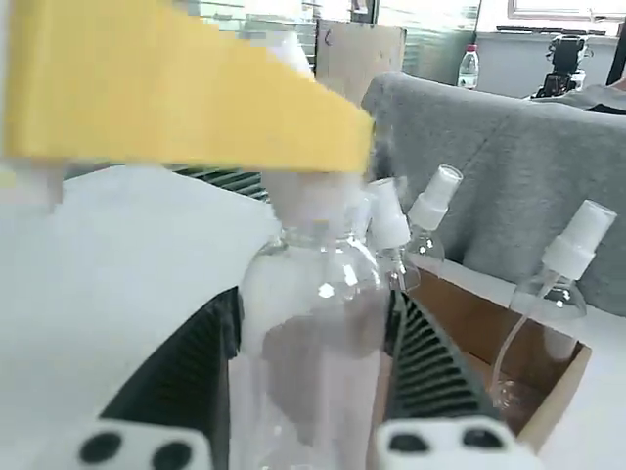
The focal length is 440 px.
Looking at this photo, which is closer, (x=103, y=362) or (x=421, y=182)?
(x=103, y=362)

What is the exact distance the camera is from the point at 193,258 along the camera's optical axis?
461 mm

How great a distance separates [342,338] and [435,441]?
0.05 metres

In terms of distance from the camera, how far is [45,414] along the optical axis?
27.5cm

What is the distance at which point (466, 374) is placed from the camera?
9.3cm

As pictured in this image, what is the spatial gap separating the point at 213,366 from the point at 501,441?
0.06 meters

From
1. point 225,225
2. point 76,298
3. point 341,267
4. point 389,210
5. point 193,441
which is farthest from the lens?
point 225,225

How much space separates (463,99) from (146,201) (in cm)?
41.3

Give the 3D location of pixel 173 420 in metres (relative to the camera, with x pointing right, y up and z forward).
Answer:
(-0.027, -0.034, 0.081)

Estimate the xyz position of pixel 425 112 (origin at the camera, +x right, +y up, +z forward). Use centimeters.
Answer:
(11.0, 13.0, 46.7)

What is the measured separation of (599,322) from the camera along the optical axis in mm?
408

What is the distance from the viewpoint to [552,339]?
290mm

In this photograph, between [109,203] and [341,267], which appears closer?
[341,267]

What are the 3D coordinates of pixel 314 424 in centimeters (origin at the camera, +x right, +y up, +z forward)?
(-0.2, -5.6, 13.2)

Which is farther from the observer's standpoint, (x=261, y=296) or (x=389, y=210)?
(x=389, y=210)

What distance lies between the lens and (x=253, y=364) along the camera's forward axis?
12.5 cm

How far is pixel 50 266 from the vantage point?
431 mm

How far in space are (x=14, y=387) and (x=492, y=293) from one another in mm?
413

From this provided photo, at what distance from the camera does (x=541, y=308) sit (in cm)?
27.9

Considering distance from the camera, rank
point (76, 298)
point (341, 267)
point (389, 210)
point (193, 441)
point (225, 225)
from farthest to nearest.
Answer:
point (225, 225)
point (76, 298)
point (389, 210)
point (341, 267)
point (193, 441)

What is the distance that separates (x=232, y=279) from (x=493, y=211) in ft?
0.90

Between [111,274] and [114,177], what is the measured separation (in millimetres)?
287

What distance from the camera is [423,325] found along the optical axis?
115 millimetres
